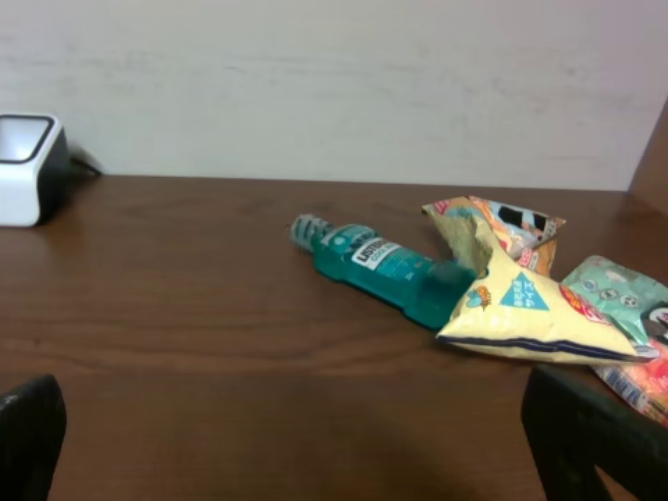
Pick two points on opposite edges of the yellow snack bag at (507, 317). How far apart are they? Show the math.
Actual span ≈ 7.2 cm
Edges: (481, 351), (542, 275)
Apparent span = √((542 − 481)² + (351 − 275)²) = 97 px
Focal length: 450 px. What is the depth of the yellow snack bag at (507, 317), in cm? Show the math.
Distance = focal length × actual span ÷ apparent span = 450 × 7.2 ÷ 97 = 33.4 cm
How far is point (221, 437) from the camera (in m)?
0.277
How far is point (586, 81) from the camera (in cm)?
58.1
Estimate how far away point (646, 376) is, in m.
0.312
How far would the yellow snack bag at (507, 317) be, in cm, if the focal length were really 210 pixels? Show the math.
Distance = focal length × actual span ÷ apparent span = 210 × 7.2 ÷ 97 = 15.6 cm
